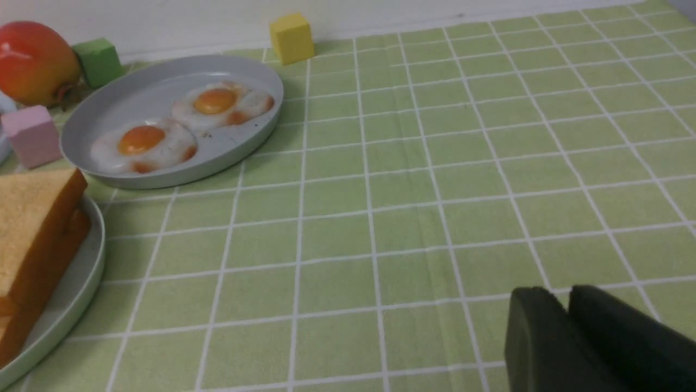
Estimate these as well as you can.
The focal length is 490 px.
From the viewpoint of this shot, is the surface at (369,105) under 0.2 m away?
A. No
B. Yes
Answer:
A
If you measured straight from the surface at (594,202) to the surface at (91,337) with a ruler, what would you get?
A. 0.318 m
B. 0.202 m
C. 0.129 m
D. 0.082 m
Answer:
A
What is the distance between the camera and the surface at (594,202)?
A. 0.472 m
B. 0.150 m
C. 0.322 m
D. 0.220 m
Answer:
C
